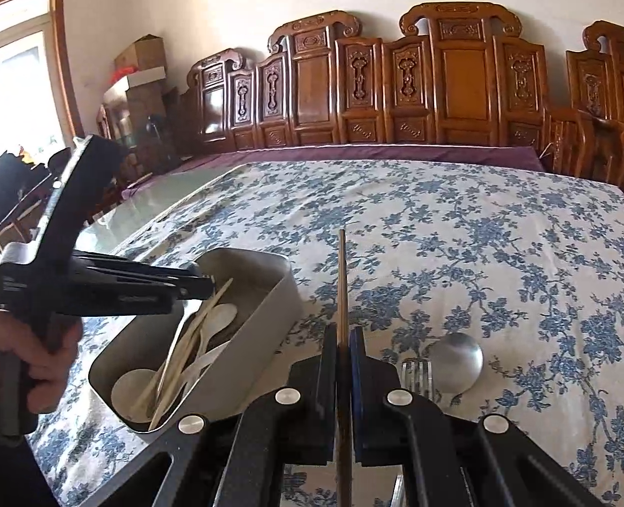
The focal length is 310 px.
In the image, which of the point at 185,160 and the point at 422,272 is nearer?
the point at 422,272

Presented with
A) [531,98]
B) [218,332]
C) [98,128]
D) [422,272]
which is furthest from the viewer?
[98,128]

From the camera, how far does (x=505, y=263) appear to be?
0.979 ft

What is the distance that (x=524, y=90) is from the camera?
0.862m

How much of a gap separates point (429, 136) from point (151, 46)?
199.3 centimetres

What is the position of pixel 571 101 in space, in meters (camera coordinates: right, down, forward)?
(1.000, -0.620, 0.781)

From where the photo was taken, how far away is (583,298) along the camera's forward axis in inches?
8.72

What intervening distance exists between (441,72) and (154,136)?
1626 millimetres

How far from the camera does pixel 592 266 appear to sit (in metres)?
0.253

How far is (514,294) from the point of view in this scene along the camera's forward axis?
0.257 meters

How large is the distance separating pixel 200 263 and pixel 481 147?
44.05 inches

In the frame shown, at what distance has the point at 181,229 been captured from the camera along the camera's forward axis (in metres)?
0.533

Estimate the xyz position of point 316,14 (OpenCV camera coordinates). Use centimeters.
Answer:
(-1.3, -117.2, 117.9)

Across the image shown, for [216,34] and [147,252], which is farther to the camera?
[216,34]

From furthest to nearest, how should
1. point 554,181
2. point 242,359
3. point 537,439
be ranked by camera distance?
point 554,181 → point 242,359 → point 537,439

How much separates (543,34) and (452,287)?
127.9 cm

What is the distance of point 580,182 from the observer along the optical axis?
17.15 inches

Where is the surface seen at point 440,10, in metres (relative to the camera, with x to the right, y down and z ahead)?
(0.493, -1.010, 0.888)

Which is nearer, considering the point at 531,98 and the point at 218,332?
the point at 218,332

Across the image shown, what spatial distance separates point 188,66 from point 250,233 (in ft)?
6.252

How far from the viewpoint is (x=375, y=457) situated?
0.209 ft

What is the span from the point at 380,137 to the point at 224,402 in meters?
1.264

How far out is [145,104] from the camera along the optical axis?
167.7 cm
